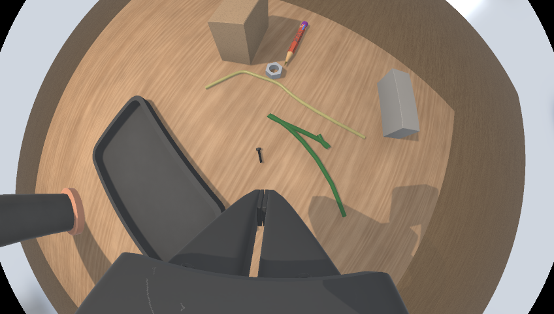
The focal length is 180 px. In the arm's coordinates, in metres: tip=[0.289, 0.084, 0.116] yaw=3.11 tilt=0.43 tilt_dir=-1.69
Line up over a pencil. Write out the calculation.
Pencil: at (296, 40)
Going straight down, the gripper lands at: (267, 191)
Offset right in the image ≈ 0.034 m
Offset up in the image ≈ 0.201 m
Image right, in the arm's axes = (cos(yaw), sin(yaw)) = (cos(3.11), sin(3.11)) = (-1.000, 0.032)
Image up, in the arm's axes = (-sin(yaw), cos(yaw)) = (-0.032, -1.000)
Move = offset right * image right + offset up * image up = 0.034 * (-1.000, 0.032) + 0.201 * (-0.032, -1.000) = (-0.040, -0.200) m
New position = tip + move = (0.289, 0.084) + (-0.040, -0.200) = (0.249, -0.116) m
Distance to move = sqrt((-0.040)^2 + (-0.200)^2) = 0.204 m
Lined up to begin with (within 0.02 m)? 0.204 >= 0.02, so no
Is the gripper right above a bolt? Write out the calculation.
Bolt: at (259, 154)
Going straight down, the gripper lands at: (267, 191)
Offset right in the image ≈ -0.009 m
Offset up in the image ≈ 0.042 m
Image right, in the arm's axes = (cos(yaw), sin(yaw)) = (cos(3.11), sin(3.11)) = (-1.000, 0.032)
Image up, in the arm's axes = (-sin(yaw), cos(yaw)) = (-0.032, -1.000)
Move = offset right * image right + offset up * image up = -0.009 * (-1.000, 0.032) + 0.042 * (-0.032, -1.000) = (0.008, -0.042) m
New position = tip + move = (0.289, 0.084) + (0.008, -0.042) = (0.297, 0.042) m
Distance to move = sqrt(0.008^2 + (-0.042)^2) = 0.043 m
Lined up (within 0.02 m)? 0.043 >= 0.02, so no
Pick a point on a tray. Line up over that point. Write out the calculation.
Tray: at (152, 182)
Going straight down, the gripper lands at: (267, 191)
Offset right in the image ≈ -0.149 m
Offset up in the image ≈ 0.002 m
Image right, in the arm's axes = (cos(yaw), sin(yaw)) = (cos(3.11), sin(3.11)) = (-1.000, 0.032)
Image up, in the arm's axes = (-sin(yaw), cos(yaw)) = (-0.032, -1.000)
Move = offset right * image right + offset up * image up = -0.149 * (-1.000, 0.032) + 0.002 * (-0.032, -1.000) = (0.149, -0.007) m
New position = tip + move = (0.289, 0.084) + (0.149, -0.007) = (0.438, 0.077) m
Distance to move = sqrt(0.149^2 + (-0.007)^2) = 0.149 m
Lined up to begin with (within 0.02 m)? 0.149 >= 0.02, so no
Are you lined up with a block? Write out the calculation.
Block: at (397, 104)
Going straight down, the gripper lands at: (267, 191)
Offset right in the image ≈ 0.151 m
Offset up in the image ≈ 0.099 m
Image right, in the arm's axes = (cos(yaw), sin(yaw)) = (cos(3.11), sin(3.11)) = (-1.000, 0.032)
Image up, in the arm's axes = (-sin(yaw), cos(yaw)) = (-0.032, -1.000)
Move = offset right * image right + offset up * image up = 0.151 * (-1.000, 0.032) + 0.099 * (-0.032, -1.000) = (-0.154, -0.094) m
New position = tip + move = (0.289, 0.084) + (-0.154, -0.094) = (0.135, -0.010) m
Distance to move = sqrt((-0.154)^2 + (-0.094)^2) = 0.180 m
Lined up (within 0.02 m)? 0.180 >= 0.02, so no
